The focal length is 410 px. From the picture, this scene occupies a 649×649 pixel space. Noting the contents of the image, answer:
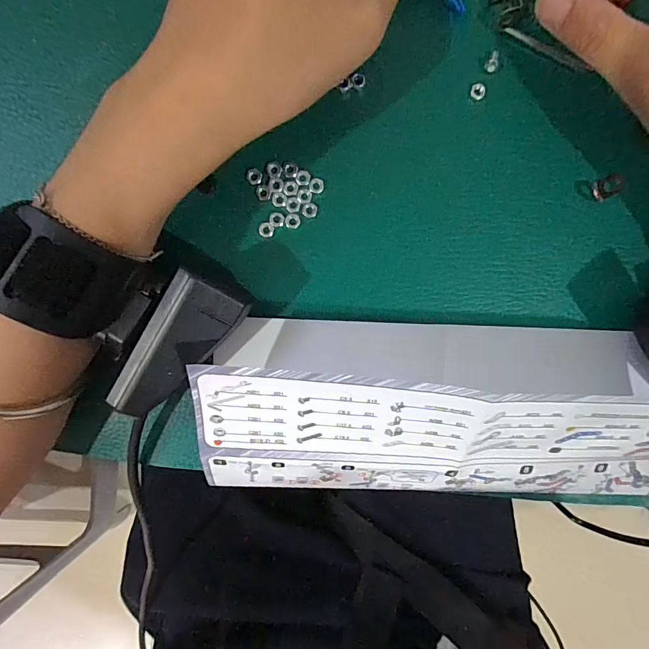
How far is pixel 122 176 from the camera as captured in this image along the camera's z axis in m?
0.134

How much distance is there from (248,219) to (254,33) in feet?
0.264

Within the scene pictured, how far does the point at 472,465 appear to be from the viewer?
0.189 meters

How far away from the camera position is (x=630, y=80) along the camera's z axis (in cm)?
15.8

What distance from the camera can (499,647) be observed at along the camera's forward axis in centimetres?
28.9

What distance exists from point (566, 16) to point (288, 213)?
0.453 ft

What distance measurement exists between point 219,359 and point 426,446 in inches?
4.15

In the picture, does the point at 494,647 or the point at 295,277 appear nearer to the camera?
the point at 295,277

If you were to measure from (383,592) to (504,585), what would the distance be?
0.129 metres

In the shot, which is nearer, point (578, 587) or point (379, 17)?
point (379, 17)

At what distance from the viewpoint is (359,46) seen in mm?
146

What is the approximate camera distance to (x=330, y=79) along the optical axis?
14.7cm

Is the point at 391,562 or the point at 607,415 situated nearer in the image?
the point at 607,415

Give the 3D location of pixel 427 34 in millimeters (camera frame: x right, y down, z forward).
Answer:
(48, -135, 192)

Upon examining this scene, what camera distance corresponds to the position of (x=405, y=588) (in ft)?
1.031

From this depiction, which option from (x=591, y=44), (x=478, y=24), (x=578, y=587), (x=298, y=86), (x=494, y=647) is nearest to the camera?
(x=298, y=86)

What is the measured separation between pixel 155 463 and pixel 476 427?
0.511 feet

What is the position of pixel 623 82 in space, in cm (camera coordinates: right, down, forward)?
(11.6, -9.4, 16.0)

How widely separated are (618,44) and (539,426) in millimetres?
152

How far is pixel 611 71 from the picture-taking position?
16.2cm

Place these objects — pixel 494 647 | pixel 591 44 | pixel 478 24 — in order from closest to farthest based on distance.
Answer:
pixel 591 44
pixel 478 24
pixel 494 647

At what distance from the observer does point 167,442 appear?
0.683 ft

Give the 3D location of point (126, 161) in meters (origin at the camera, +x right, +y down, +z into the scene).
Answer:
(-0.064, -0.052, 0.133)
